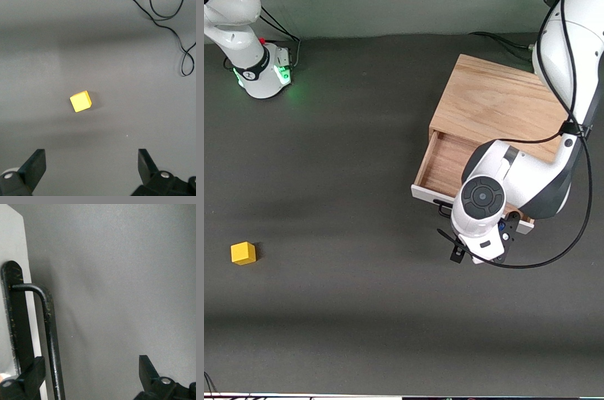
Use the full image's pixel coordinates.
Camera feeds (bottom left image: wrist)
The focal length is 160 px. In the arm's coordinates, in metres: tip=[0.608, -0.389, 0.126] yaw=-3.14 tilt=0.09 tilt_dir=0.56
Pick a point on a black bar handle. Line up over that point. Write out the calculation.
Black bar handle: pixel (50, 341)
Going straight down, the gripper lands at: (103, 329)
Error right in the image ≈ -0.033 m
Error up in the image ≈ 0.034 m (measured parallel to the ground, though from here the point appears below the landing spot)
Image right, in the arm's axes = (cos(yaw), sin(yaw)) = (cos(-3.14), sin(-3.14)) = (-1.000, -0.002)
Image up, in the arm's axes = (-sin(yaw), cos(yaw)) = (0.002, -1.000)
Move = error right * image right + error up * image up = -0.033 * (-1.000, -0.002) + 0.034 * (0.002, -1.000) = (0.033, -0.034) m
New position = tip + move = (0.608, -0.389) + (0.033, -0.034) = (0.641, -0.423) m
Length of the move = sqrt(0.033^2 + (-0.034)^2) = 0.047 m
Lined up already (within 0.02 m)? 0.047 >= 0.02, so no
